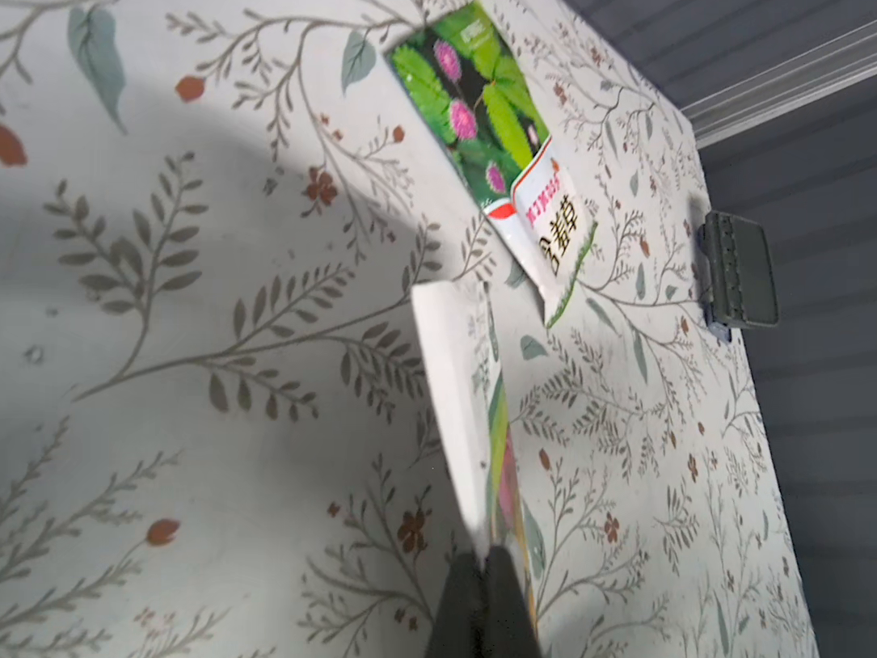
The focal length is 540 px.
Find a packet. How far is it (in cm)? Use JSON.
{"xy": [457, 68], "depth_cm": 26.5}
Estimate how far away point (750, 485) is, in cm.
45.7
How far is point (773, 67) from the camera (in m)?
0.60
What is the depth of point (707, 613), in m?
0.34
